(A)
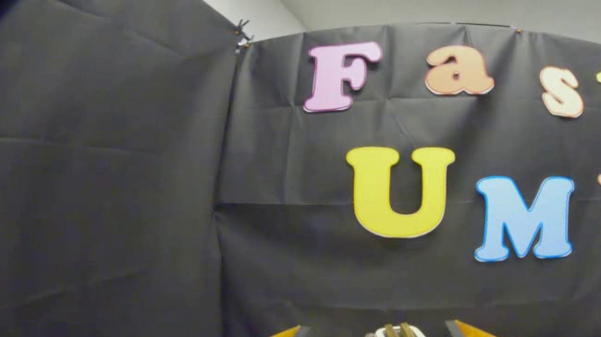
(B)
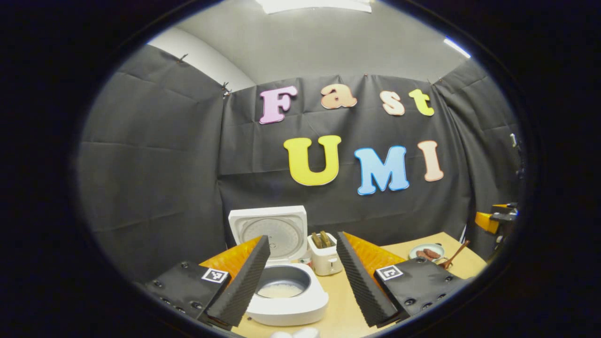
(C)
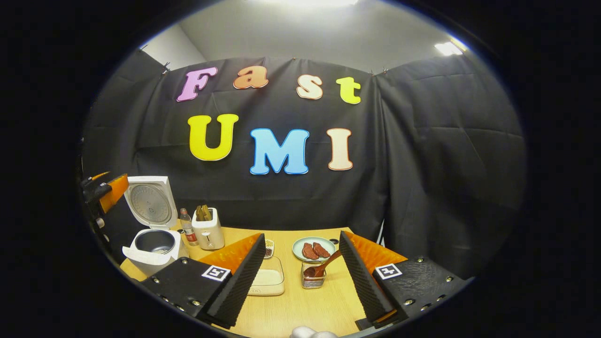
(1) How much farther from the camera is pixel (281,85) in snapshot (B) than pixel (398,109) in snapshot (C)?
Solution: 20.0 cm
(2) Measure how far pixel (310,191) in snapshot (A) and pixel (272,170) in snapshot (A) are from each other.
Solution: 13.8 cm
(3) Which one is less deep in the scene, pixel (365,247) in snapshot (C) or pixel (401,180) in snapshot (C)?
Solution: pixel (365,247) in snapshot (C)
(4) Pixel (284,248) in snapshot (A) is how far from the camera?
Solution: 79.4 cm
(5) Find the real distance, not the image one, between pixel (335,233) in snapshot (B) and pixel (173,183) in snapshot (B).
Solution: 105.2 cm
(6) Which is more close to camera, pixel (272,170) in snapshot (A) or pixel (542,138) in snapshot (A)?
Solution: pixel (542,138) in snapshot (A)
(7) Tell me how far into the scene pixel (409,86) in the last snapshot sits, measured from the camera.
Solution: 71.6 cm
